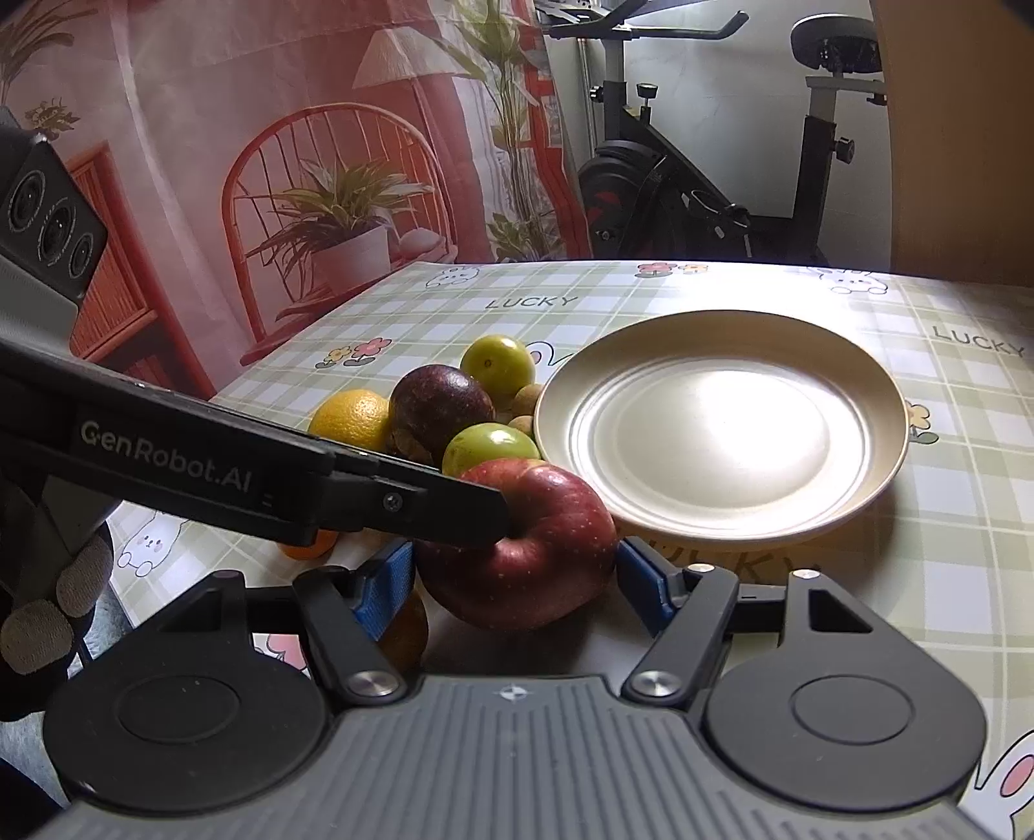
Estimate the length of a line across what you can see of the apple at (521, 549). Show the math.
Actual span: about 5.3 cm
Endpoints: (471, 625), (573, 474)
Span in the image = sqrt((573 - 471)^2 + (625 - 474)^2) = 182 px
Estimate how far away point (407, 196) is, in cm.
78.9
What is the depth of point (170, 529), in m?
0.293
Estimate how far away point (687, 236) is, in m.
1.123
